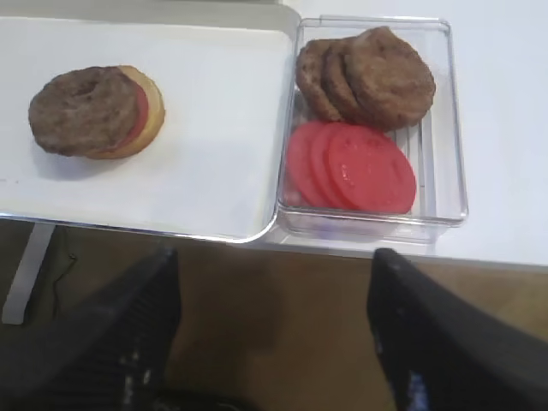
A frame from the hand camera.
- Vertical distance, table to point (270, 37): 0.000 m
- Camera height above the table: 0.323 m
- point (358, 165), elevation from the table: 0.035 m
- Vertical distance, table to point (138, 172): 0.000 m
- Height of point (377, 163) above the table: 0.027 m
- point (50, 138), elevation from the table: 0.044 m
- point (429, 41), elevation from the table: 0.039 m
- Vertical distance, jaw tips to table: 0.202 m
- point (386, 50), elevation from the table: 0.054 m
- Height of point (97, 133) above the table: 0.043 m
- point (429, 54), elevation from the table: 0.029 m
